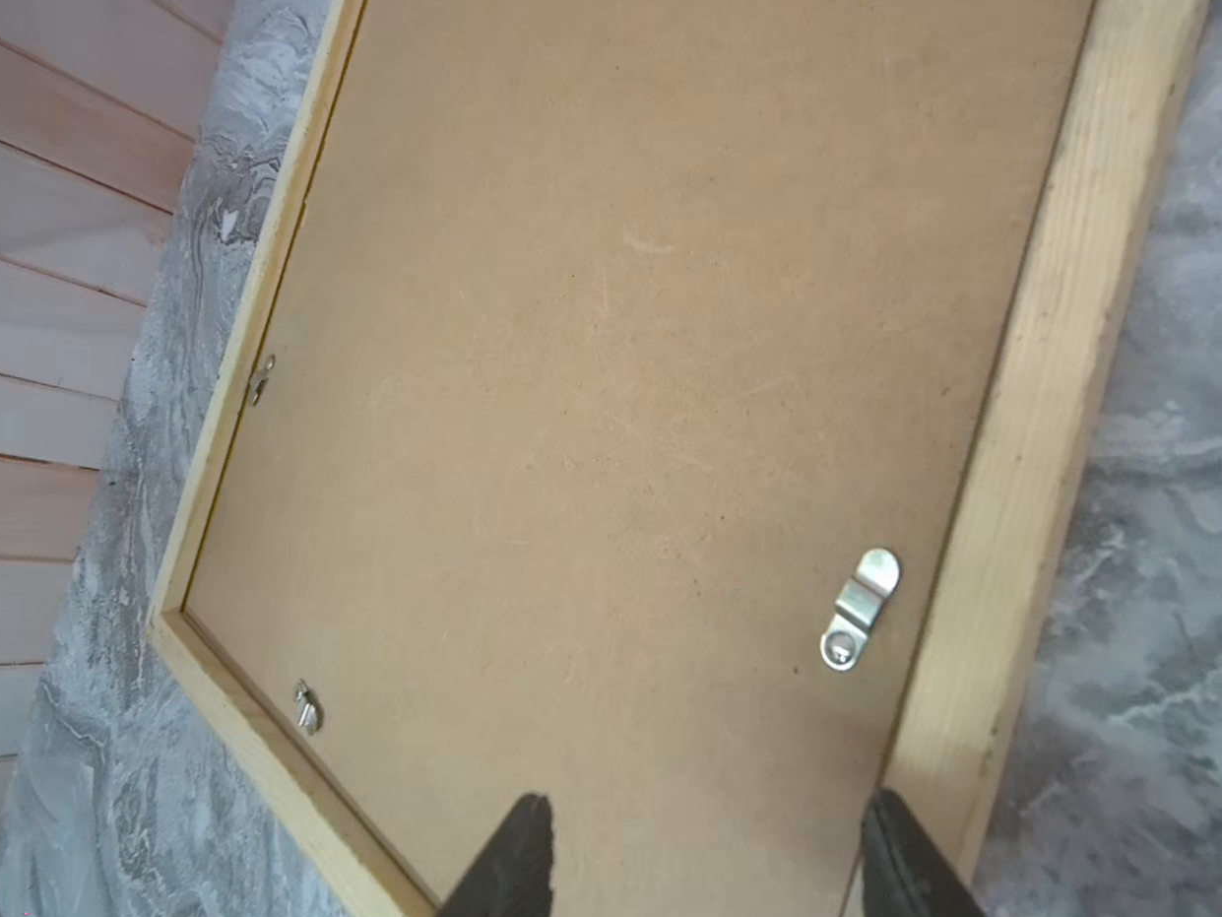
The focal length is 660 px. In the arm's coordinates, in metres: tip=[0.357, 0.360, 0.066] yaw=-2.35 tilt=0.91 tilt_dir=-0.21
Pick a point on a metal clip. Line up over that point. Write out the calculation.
Metal clip: at (877, 576)
Where the gripper would land: (812, 781)
Offset right in the picture ≈ 0.016 m
Offset up in the picture ≈ 0.035 m
Picture right, in the arm's axes = (cos(yaw), sin(yaw)) = (cos(-2.35), sin(-2.35)) = (-0.703, -0.711)
Picture up, in the arm's axes = (-sin(yaw), cos(yaw)) = (0.711, -0.703)
Move = offset right × picture right + offset up × picture up = 0.016 × (-0.703, -0.711) + 0.035 × (0.711, -0.703) = (0.014, -0.036) m
Target = tip + move = (0.357, 0.360) + (0.014, -0.036) = (0.371, 0.324) m
Length of the move = √(0.014² + (-0.036)²) = 0.039 m
Lined up to begin with (within 0.02 m)? 0.039 ≥ 0.02, so no
